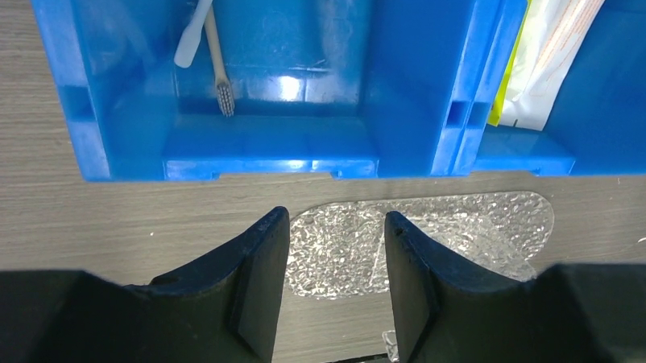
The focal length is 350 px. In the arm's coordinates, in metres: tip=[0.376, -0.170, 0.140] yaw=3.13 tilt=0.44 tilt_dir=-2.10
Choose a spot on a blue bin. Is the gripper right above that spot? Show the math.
Blue bin: pixel (366, 56)
Where the gripper would land: (308, 141)
Offset right in the picture ~ 0.047 m
Offset up in the picture ~ 0.044 m
Picture right, in the arm's axes = (cos(yaw), sin(yaw)) = (cos(3.13), sin(3.13)) = (-1.000, 0.012)
Picture up, in the arm's axes = (-sin(yaw), cos(yaw)) = (-0.012, -1.000)
Move = offset right * picture right + offset up * picture up = 0.047 * (-1.000, 0.012) + 0.044 * (-0.012, -1.000) = (-0.048, -0.043) m
Goal = tip + move = (0.376, -0.170) + (-0.048, -0.043) = (0.328, -0.213) m
Length of the move = sqrt((-0.048)**2 + (-0.043)**2) = 0.064 m
Lined up (within 0.02 m)? 0.064 >= 0.02, so no
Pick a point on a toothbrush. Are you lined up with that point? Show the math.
Toothbrush: pixel (188, 45)
Where the gripper would land: (308, 141)
Offset right in the picture ~ -0.062 m
Offset up in the picture ~ 0.057 m
Picture right, in the arm's axes = (cos(yaw), sin(yaw)) = (cos(3.13), sin(3.13)) = (-1.000, 0.012)
Picture up, in the arm's axes = (-sin(yaw), cos(yaw)) = (-0.012, -1.000)
Move = offset right * picture right + offset up * picture up = -0.062 * (-1.000, 0.012) + 0.057 * (-0.012, -1.000) = (0.061, -0.058) m
Goal = tip + move = (0.376, -0.170) + (0.061, -0.058) = (0.437, -0.228) m
Length of the move = sqrt(0.061**2 + (-0.058)**2) = 0.084 m
Lined up (within 0.02 m)? 0.084 >= 0.02, so no
